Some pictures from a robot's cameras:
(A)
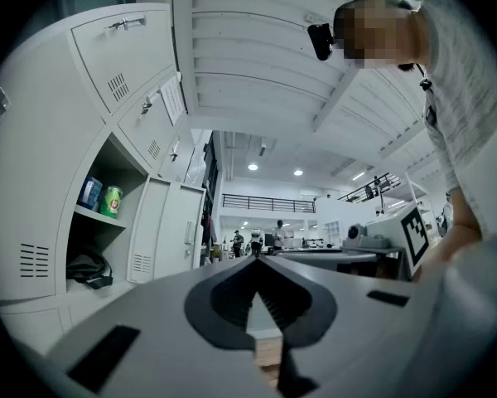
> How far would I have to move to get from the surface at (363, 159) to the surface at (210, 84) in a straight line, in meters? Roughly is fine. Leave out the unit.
3.0
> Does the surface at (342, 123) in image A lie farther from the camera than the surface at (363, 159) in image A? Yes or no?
No.
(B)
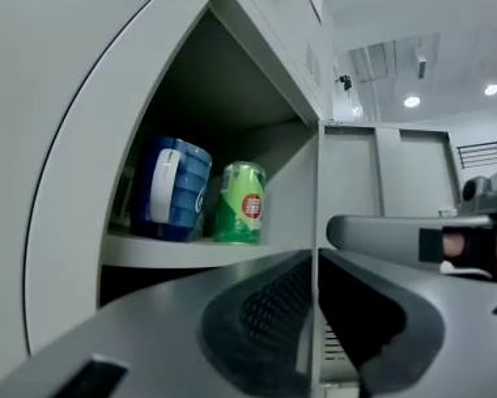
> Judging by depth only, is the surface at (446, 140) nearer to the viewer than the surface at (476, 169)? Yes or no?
Yes.
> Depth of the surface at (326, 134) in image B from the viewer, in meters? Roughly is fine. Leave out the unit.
0.3
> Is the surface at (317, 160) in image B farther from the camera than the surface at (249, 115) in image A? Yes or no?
No.
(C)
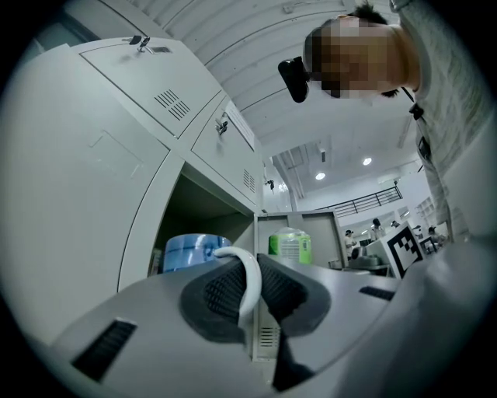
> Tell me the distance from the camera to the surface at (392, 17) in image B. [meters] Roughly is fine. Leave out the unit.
0.8
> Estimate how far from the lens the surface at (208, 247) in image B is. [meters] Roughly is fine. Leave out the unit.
0.2
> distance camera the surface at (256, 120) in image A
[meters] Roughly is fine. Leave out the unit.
1.6
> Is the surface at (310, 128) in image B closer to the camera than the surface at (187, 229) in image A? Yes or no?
Yes.
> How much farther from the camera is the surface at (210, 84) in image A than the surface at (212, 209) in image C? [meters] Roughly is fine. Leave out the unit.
0.9
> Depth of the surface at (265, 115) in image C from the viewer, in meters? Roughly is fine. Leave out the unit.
1.4
